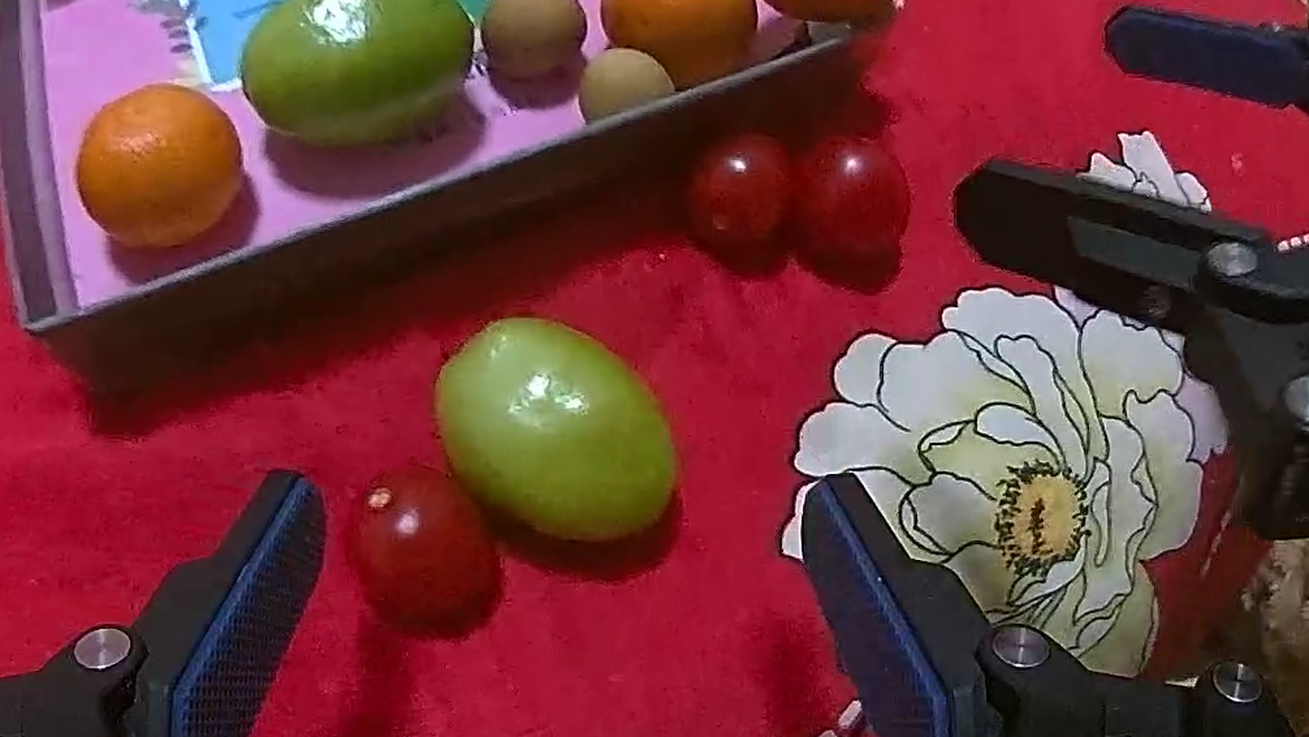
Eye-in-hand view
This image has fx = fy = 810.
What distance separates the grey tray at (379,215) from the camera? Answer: Approx. 153mm
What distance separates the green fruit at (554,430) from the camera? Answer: Approx. 145mm
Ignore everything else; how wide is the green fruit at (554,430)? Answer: Approx. 51mm
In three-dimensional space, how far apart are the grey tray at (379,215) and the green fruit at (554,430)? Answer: Approx. 53mm
